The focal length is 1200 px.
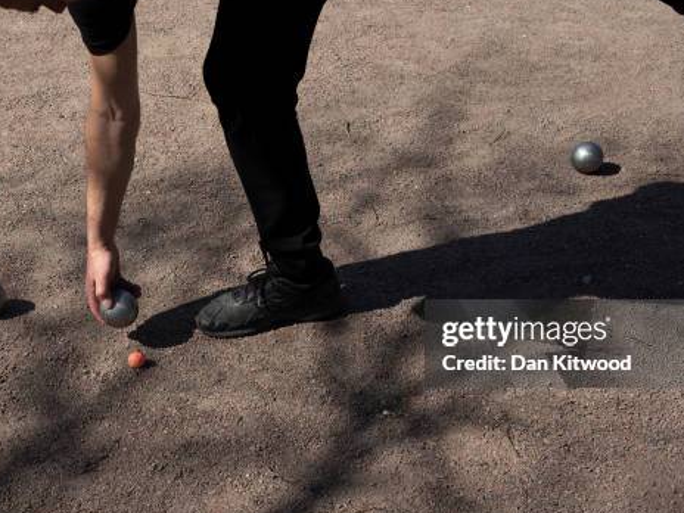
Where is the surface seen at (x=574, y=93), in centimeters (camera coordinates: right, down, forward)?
(111, -78, 572)

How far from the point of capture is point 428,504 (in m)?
3.32

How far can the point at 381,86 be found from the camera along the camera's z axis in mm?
5866

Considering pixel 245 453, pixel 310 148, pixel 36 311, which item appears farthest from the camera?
pixel 310 148

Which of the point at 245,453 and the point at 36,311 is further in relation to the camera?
the point at 36,311

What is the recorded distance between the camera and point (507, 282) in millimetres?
4294

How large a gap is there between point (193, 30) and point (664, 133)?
2.59m

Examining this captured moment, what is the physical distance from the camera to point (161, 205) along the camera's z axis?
16.0ft

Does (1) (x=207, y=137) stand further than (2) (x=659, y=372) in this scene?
Yes

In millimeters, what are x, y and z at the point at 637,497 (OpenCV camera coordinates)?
(813, 663, 3319)

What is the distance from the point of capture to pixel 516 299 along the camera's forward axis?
4196 millimetres

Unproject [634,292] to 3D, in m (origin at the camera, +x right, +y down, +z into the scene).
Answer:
(1.02, 0.13, 4.21)

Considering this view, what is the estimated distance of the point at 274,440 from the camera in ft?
11.8

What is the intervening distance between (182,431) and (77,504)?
408 millimetres

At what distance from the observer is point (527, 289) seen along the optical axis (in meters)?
4.25

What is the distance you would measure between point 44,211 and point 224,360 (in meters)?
1.30

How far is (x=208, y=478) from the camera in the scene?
11.3ft

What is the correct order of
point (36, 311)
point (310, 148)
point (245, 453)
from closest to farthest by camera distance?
point (245, 453) → point (36, 311) → point (310, 148)

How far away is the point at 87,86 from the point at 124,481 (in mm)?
2924

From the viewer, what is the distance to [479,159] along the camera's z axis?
204 inches

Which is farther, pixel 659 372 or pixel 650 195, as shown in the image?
pixel 650 195

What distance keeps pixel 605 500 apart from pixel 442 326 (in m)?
0.96

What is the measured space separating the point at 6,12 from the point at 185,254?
2885 mm
